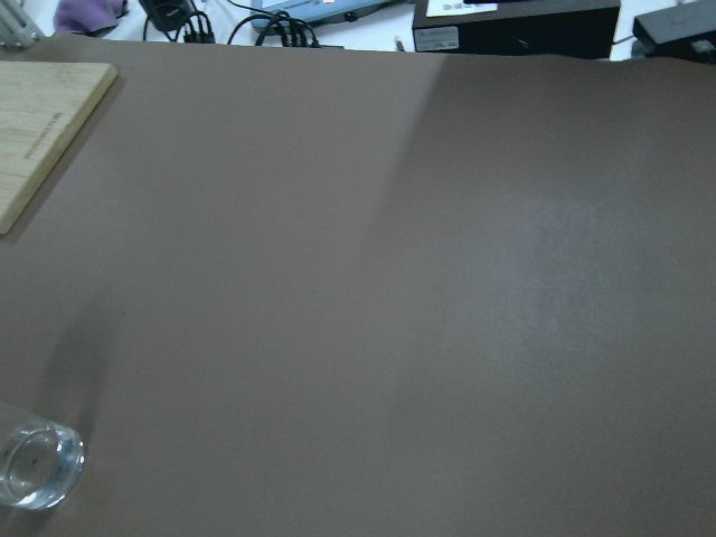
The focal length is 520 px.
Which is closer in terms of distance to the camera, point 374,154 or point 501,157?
point 501,157

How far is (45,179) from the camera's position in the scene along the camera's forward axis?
570 millimetres

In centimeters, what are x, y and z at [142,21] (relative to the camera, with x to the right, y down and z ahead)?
(-36.8, -41.7, 87.7)

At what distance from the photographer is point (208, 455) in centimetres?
37.1

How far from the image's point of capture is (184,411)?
39.3 cm

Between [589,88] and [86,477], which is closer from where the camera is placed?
[86,477]

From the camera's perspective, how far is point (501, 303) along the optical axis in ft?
1.24

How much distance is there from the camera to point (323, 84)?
539 mm

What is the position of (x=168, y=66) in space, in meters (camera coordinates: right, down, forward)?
(-0.229, -0.241, 0.620)

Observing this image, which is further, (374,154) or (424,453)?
(374,154)

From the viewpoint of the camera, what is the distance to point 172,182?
1.705 ft

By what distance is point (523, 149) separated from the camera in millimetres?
440

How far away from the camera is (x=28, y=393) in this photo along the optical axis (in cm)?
43.5

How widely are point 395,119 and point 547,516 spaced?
0.35m

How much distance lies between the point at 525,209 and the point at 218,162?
0.982 ft

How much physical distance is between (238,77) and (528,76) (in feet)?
1.02

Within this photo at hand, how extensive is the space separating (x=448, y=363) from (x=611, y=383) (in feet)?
0.34

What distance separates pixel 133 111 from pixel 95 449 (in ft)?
1.25

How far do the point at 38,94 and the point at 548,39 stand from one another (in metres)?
0.60

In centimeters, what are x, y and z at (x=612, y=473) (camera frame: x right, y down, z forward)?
(15.1, 12.3, 30.7)

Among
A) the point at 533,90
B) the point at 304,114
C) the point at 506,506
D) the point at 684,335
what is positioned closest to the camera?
the point at 506,506

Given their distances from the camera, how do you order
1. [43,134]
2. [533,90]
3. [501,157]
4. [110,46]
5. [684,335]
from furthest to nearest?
[110,46], [43,134], [533,90], [501,157], [684,335]

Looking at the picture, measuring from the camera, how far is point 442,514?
1.043ft
